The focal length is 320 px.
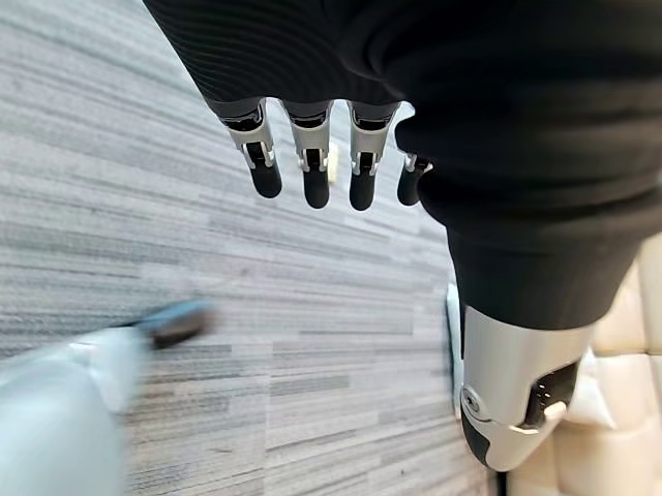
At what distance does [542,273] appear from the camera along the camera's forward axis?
0.055 metres

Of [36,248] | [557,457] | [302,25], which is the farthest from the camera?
[557,457]

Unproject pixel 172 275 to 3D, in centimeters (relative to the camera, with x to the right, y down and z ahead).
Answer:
(-29.5, 1.6, 57.9)

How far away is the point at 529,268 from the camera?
0.183 ft

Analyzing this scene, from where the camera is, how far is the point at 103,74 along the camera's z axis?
1.809 ft

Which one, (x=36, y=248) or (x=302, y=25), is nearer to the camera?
(x=302, y=25)

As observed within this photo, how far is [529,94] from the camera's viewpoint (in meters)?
0.044

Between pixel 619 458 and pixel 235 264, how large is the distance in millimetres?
1093

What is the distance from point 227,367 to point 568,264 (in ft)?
2.125

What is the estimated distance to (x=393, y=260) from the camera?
93.0 centimetres

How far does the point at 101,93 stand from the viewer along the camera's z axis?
1.791ft

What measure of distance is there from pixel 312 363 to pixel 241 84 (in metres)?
0.698

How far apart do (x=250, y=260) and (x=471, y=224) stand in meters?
0.646

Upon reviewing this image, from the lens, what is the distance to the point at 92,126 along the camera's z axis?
0.533m

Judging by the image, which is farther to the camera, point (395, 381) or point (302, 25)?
point (395, 381)

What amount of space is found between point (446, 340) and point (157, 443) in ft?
2.664

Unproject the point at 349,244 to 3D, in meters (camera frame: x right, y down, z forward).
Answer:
(0.031, -0.057, 0.838)

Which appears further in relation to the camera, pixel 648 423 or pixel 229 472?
pixel 648 423

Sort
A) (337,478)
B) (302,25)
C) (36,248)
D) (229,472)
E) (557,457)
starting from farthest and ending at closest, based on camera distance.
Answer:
(557,457)
(337,478)
(229,472)
(36,248)
(302,25)

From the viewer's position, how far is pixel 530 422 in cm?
8.0

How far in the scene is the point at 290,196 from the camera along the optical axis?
0.750m

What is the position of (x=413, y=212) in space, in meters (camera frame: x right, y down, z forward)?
(0.239, -0.170, 1.012)
